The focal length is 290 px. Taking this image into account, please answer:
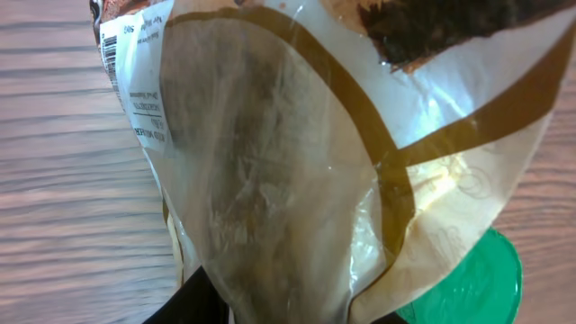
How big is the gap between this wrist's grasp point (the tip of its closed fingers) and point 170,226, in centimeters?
8.0

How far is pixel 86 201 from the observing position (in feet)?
0.447

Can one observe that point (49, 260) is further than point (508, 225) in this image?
No

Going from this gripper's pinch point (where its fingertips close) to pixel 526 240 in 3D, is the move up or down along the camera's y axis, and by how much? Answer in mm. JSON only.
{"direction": "down", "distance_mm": 27}

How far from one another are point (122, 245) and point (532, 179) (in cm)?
26.9

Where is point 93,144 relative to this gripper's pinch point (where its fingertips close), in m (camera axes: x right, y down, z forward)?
(-0.087, -0.042, 0.037)

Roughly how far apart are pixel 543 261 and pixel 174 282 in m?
0.279

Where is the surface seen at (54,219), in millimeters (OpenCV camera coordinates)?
(-107, 27, 134)

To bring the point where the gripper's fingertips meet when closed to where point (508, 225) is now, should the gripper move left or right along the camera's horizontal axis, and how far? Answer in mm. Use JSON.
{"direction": "right", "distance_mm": 164}

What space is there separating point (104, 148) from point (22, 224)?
0.051 meters

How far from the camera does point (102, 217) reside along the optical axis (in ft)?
0.458

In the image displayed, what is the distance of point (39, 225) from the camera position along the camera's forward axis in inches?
5.24

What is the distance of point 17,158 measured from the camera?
0.125 meters

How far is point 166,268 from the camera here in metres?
0.154

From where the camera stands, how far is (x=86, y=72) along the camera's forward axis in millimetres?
125

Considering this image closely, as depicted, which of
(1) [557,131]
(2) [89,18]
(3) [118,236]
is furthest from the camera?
(1) [557,131]

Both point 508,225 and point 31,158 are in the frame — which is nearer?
point 31,158

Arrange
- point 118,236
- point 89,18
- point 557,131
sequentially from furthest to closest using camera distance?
point 557,131
point 118,236
point 89,18

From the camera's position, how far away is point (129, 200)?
0.463 feet

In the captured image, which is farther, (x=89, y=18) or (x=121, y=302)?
(x=121, y=302)

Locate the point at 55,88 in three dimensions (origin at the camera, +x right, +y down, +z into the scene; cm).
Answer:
(-9.8, -3.1, 12.3)

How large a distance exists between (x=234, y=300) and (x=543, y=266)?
280mm

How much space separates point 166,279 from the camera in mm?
155

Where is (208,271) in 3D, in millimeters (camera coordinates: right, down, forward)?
(-20, 28, 75)

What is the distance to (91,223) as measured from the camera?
0.456ft

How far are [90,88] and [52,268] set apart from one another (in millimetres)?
89

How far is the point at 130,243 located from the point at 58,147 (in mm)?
55
